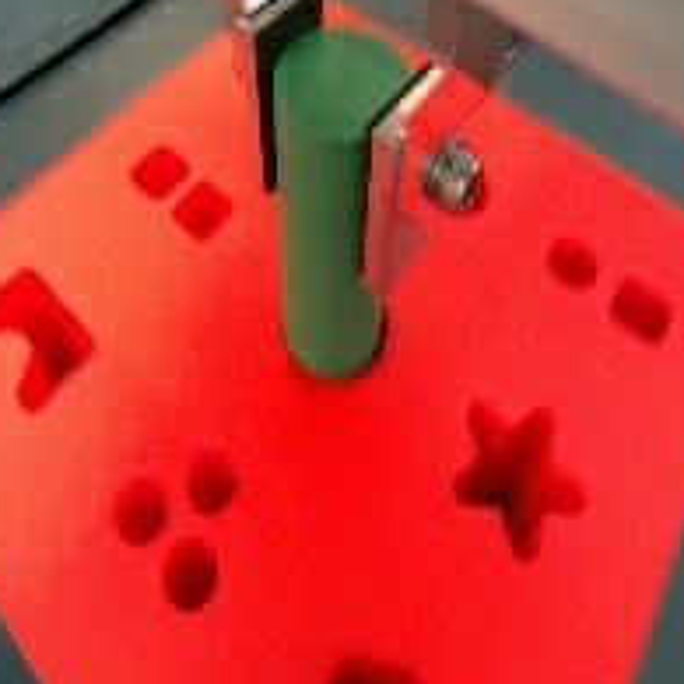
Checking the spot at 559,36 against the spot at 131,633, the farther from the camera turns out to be the spot at 131,633.
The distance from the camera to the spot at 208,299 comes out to 0.182 meters.
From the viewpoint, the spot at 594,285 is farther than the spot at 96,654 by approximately 0.061 meters.
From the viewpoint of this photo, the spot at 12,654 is 0.177 meters away.
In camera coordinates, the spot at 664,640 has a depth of 0.191 meters.
